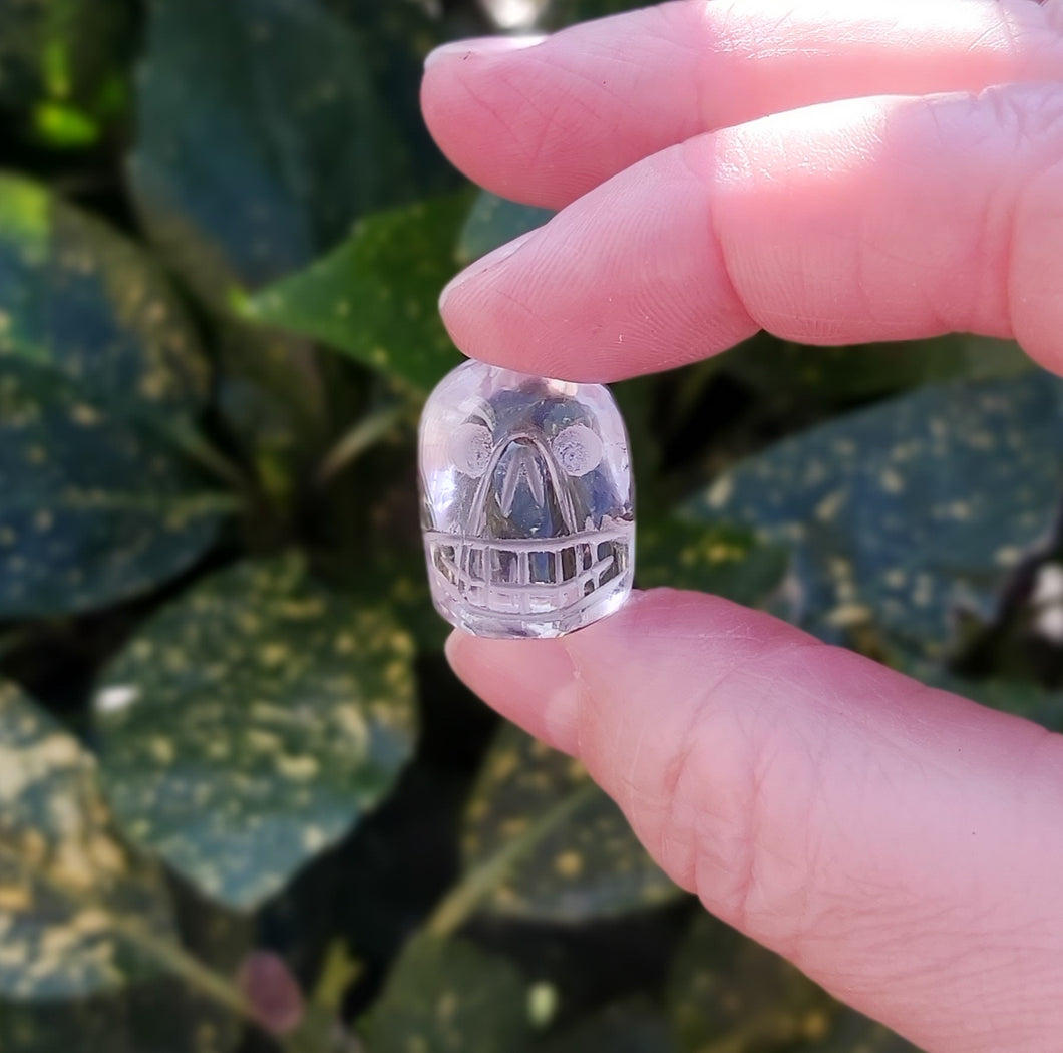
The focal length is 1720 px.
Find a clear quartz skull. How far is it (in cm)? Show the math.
Pixel: (524, 501)
Edges: (505, 370), (546, 636)
Size in pixels = sqrt((546 - 505)^2 + (636 - 370)^2) = 269 px
Actual size: about 2.1 cm
Distance from the camera = focal length * actual size / size in pixels = 1720 * 2.1 / 269 = 13.4 cm
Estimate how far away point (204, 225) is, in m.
0.193
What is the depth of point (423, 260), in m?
0.167
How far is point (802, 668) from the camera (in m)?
0.127
